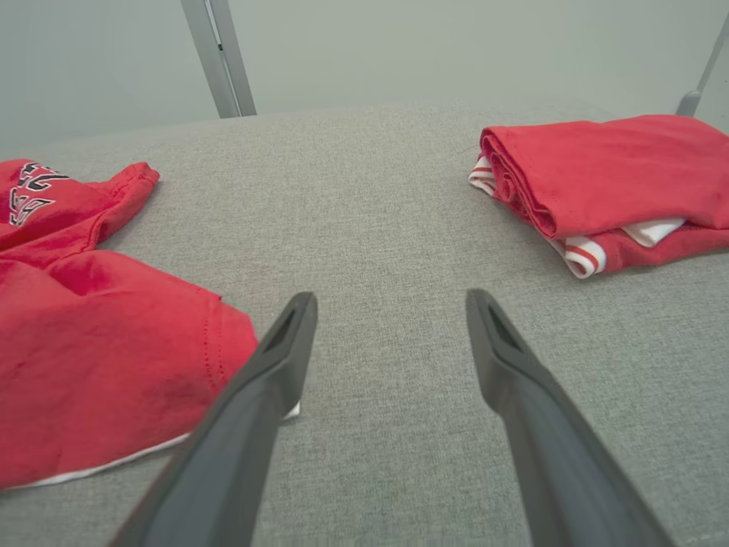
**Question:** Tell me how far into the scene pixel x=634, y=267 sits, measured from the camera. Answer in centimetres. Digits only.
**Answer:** 21.6

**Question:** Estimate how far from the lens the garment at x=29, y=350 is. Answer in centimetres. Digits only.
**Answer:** 15.0

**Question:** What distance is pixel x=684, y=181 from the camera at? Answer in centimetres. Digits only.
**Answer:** 22.4

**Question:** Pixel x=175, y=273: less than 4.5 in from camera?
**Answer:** no

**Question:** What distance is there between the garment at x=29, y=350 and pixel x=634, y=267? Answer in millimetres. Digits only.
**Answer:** 304

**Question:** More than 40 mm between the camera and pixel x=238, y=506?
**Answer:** yes

